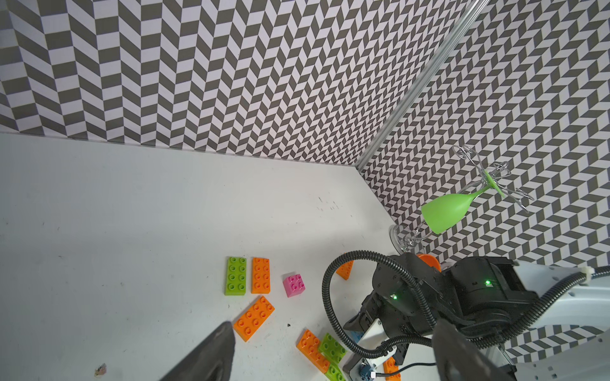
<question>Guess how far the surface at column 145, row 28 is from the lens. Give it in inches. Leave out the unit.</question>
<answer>13.6</answer>
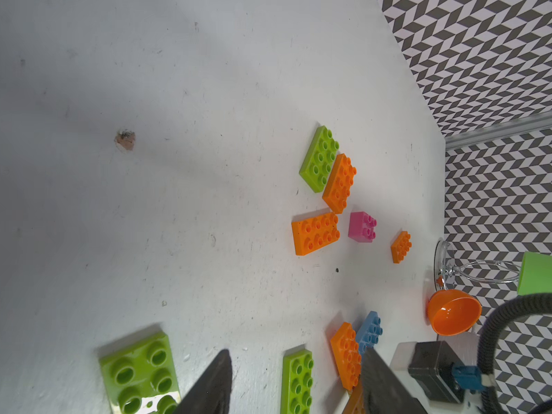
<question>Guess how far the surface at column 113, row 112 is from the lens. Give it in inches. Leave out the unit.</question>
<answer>5.4</answer>
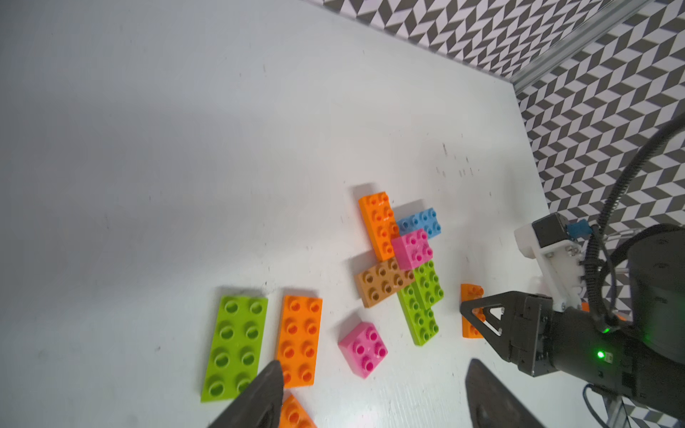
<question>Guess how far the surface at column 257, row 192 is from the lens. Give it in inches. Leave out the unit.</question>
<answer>8.1</answer>
